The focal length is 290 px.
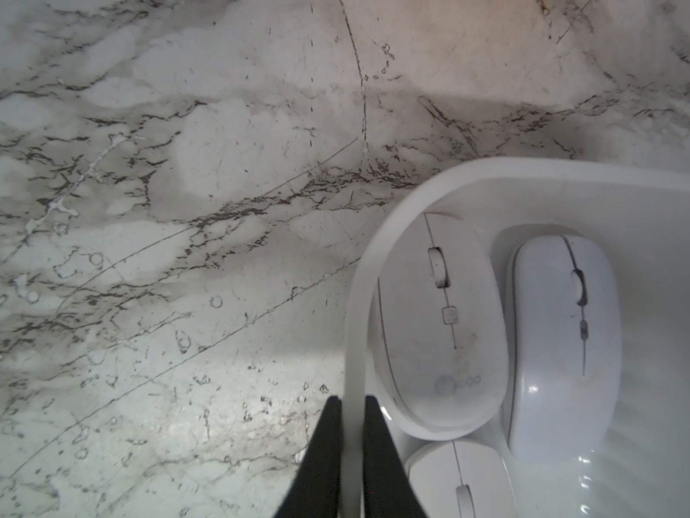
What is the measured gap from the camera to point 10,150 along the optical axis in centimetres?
12.6

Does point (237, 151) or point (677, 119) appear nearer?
point (237, 151)

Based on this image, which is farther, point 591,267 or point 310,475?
point 591,267

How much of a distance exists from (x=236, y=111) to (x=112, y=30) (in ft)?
0.196

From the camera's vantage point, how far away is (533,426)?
132mm

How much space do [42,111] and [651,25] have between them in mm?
319

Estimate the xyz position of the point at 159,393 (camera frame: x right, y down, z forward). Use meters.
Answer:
(-0.084, 0.057, 0.136)

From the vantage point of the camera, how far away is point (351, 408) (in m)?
0.079

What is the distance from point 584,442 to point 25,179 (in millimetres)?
275

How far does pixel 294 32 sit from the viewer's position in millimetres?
137

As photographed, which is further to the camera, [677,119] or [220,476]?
[677,119]

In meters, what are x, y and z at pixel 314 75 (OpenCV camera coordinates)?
(-0.015, -0.083, 0.139)

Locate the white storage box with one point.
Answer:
(355, 314)

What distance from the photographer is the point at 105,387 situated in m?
0.133

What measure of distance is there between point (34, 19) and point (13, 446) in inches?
6.66

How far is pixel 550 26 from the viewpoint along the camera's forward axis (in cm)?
15.3

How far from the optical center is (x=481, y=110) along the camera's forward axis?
0.493ft

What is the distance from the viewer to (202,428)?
13.8cm
